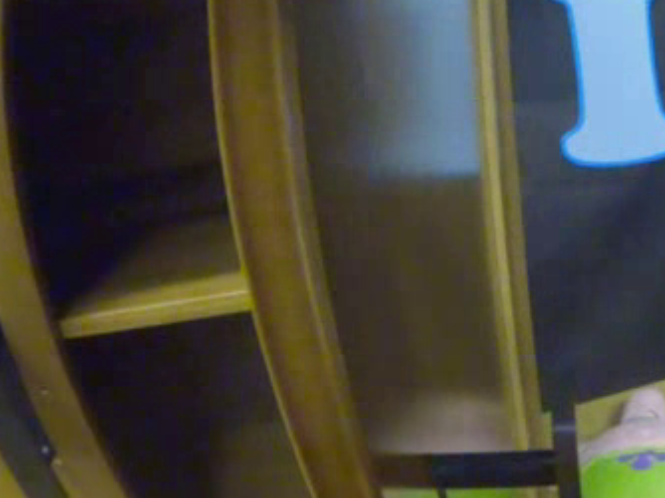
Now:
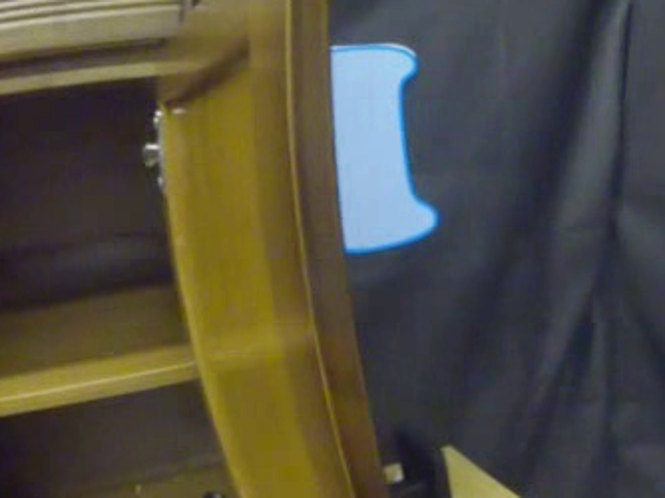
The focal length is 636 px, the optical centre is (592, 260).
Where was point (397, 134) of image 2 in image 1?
[645, 50]
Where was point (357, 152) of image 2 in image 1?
[600, 63]
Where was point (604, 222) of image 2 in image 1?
out of view
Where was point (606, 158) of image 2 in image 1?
out of view
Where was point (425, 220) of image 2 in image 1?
out of view
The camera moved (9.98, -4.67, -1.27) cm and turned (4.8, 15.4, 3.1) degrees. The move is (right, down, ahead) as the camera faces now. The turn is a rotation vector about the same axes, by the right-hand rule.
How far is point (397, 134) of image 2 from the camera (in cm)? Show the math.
Same point in image 1: (645, 50)
Lens distortion: too large to triangulate
Estimated depth ≈ 81.5 cm
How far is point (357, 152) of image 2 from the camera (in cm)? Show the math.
Same point in image 1: (600, 63)
Lens distortion: too large to triangulate
Estimated depth ≈ 78.2 cm
